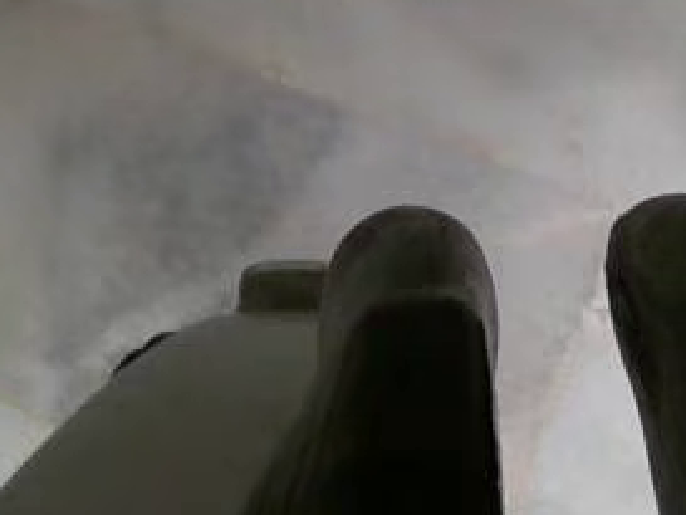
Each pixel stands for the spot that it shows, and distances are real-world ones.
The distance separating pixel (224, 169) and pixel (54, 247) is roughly 11.7 centimeters.
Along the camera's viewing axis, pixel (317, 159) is 62.8 centimeters out.
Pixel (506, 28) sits 60.9 centimeters from the camera.
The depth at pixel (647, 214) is 9.2 centimeters.
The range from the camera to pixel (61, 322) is 65.2 centimeters.
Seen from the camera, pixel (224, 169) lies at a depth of 63.4 centimeters.
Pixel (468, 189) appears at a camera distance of 62.1 centimeters.
